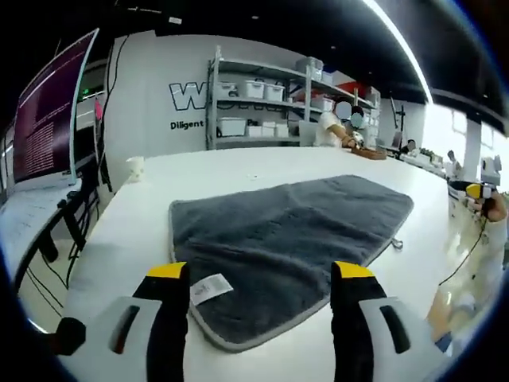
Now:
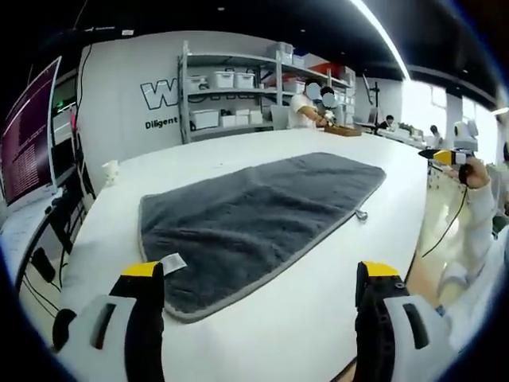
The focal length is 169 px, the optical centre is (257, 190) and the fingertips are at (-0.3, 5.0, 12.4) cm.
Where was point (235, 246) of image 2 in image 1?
[285, 270]
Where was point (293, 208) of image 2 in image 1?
[336, 232]
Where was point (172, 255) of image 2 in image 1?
[214, 275]
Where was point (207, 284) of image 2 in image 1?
[258, 311]
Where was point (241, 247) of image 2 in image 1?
[291, 271]
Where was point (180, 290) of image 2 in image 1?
[227, 317]
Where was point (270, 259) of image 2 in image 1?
[323, 286]
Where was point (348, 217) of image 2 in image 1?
[386, 246]
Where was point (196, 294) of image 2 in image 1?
[246, 323]
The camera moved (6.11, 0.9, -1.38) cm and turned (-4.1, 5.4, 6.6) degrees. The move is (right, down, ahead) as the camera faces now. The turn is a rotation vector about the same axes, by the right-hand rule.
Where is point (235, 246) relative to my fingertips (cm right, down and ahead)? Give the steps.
Same point in image 1: (285, 270)
Lens distortion: too large to triangulate
Estimated depth: about 23.0 cm
Right of the camera: about -3.1 cm
Down from the camera: about 7.9 cm
From the fingertips = (right, down, depth) - fingertips = (-3.1, 7.9, 23.0) - (-0.3, 5.0, 12.4) = (-2.8, 2.9, 10.6) cm
Between the fingers? no
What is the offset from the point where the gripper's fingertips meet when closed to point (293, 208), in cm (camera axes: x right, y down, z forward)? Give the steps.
Same point in image 1: (336, 232)
Lens distortion: too large to triangulate
Estimated depth: about 31.6 cm
Right of the camera = (x - centre x) * depth / focal length = (293 - 257) * 31.6 / 169 = 6.7 cm
Down from the camera = (y - centre y) * depth / focal length = (208 - 190) * 31.6 / 169 = 3.4 cm
From the fingertips = (right, down, depth) - fingertips = (6.7, 3.4, 31.6) - (-0.3, 5.0, 12.4) = (7.0, -1.6, 19.2) cm
Between the fingers? no
